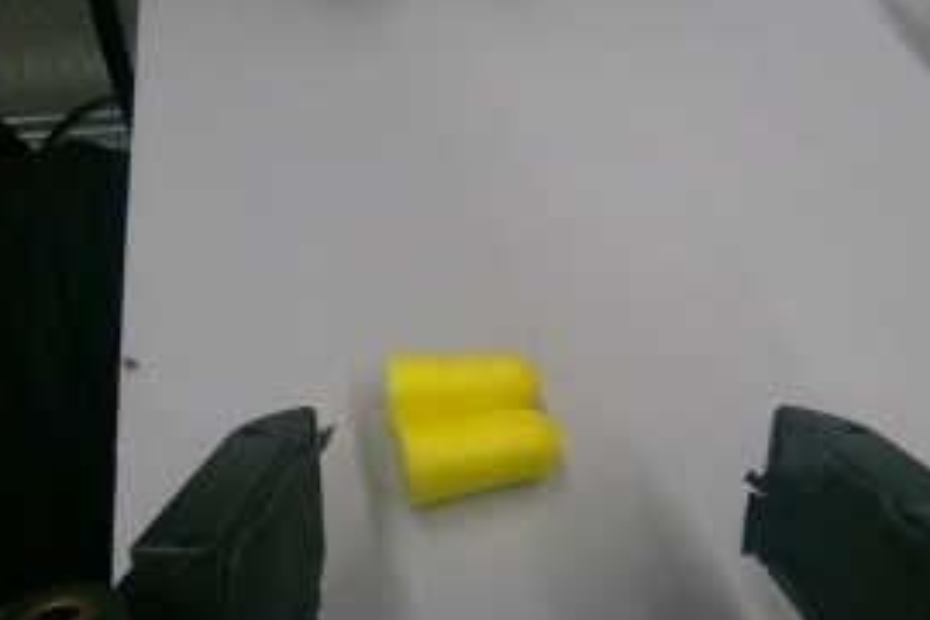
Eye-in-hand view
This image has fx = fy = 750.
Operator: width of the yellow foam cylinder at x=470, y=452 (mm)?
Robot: 11 millimetres
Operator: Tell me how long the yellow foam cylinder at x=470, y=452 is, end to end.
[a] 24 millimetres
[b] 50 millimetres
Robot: [a] 24 millimetres
